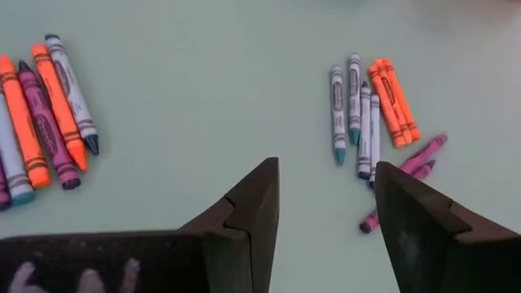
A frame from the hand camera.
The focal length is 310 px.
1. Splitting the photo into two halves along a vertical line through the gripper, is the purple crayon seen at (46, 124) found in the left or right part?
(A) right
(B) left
B
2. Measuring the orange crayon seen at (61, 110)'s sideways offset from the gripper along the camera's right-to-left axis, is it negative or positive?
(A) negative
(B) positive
B
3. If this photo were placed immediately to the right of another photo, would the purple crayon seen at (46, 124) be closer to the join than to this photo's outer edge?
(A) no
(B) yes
B
